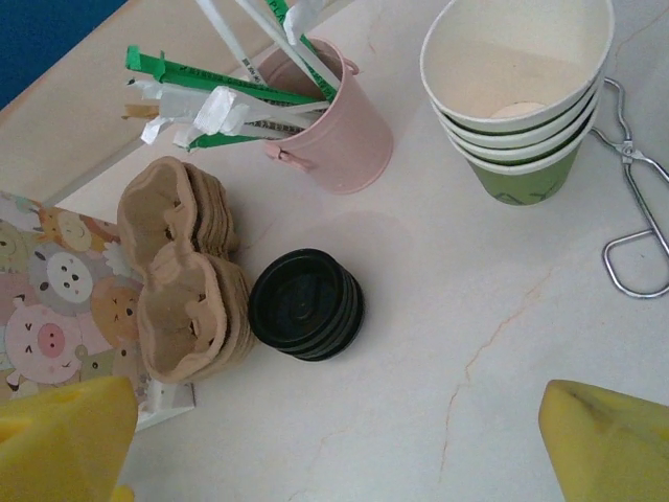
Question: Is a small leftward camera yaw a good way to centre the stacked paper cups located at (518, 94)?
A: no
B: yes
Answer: A

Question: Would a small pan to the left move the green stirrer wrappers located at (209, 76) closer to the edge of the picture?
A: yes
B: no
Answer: B

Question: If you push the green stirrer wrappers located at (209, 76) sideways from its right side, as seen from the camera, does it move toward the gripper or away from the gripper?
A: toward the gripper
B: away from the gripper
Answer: B

